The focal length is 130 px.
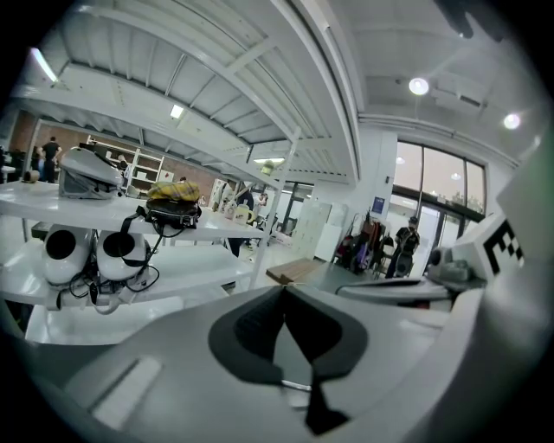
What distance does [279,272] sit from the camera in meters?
2.274

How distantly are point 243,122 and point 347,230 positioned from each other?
3.644 meters

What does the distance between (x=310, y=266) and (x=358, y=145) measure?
2.825m

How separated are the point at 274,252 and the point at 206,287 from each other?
117.00 inches

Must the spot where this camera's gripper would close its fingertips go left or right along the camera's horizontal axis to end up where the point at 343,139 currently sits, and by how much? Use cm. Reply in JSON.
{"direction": "right", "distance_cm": 101.3}

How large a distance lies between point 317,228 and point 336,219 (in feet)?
2.025

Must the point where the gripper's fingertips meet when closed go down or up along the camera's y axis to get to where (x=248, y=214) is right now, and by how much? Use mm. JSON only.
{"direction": "up", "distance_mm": 113}

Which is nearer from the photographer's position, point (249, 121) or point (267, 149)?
point (249, 121)

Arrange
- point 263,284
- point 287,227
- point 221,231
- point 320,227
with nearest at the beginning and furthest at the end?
point 221,231 → point 263,284 → point 320,227 → point 287,227

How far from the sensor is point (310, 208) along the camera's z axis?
3.989m

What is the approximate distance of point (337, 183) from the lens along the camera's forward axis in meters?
3.982

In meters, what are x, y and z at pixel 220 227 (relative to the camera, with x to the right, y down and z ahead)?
(-0.384, 0.040, 0.787)

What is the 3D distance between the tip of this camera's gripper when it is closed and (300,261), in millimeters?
3226

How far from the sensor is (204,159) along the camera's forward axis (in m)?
0.875

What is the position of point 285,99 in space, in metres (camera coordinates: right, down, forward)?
(0.072, -1.886, 1.596)

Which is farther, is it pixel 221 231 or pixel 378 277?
pixel 378 277

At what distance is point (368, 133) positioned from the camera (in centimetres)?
346.8

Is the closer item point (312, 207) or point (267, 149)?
point (267, 149)

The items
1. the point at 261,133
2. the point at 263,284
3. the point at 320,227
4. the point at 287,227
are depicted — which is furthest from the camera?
the point at 287,227

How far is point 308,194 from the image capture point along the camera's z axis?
4.771 metres

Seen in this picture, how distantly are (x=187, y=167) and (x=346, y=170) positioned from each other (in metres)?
5.564

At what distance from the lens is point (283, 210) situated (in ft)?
17.081

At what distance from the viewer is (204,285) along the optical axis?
2.374ft

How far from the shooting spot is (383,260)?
112.39 inches

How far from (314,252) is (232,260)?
115.59 inches

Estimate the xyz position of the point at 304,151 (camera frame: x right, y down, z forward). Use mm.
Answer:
(624, -1827, 3178)

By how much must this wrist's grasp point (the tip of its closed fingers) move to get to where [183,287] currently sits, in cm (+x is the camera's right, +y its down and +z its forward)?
(-57.7, 34.1, 50.6)
